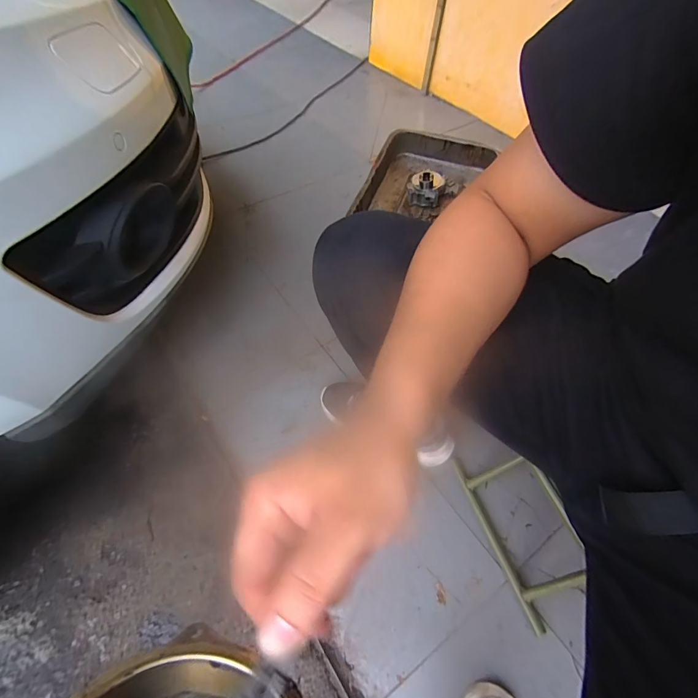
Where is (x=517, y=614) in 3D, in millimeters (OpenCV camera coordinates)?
(285, 451, 633)

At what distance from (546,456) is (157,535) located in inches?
27.58

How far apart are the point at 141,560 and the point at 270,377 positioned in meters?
0.43

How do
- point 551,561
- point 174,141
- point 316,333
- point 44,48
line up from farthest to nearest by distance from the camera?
1. point 316,333
2. point 551,561
3. point 174,141
4. point 44,48

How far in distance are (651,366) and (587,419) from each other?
0.334ft

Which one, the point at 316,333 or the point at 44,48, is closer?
the point at 44,48

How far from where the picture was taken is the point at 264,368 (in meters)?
0.91

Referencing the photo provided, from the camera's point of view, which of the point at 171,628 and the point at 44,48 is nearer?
the point at 44,48

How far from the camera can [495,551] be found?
2.199ft

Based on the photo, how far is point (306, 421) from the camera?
2.745ft

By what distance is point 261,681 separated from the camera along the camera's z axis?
148mm

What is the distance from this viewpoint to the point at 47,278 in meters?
0.40

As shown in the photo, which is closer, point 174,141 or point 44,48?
point 44,48

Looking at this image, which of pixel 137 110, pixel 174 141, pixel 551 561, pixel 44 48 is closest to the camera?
pixel 44 48

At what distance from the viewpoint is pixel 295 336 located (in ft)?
3.06

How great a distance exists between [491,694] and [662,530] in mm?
470

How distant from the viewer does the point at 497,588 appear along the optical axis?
657 millimetres

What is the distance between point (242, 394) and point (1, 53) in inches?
26.22

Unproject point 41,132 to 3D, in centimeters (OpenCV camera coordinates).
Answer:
(-29.1, -20.5, 35.3)

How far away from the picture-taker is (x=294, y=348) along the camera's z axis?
924 mm

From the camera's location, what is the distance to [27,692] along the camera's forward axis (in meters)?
0.59

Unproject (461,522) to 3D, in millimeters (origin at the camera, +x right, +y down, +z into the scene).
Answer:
(214, 331, 711)

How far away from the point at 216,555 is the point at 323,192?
1.11m
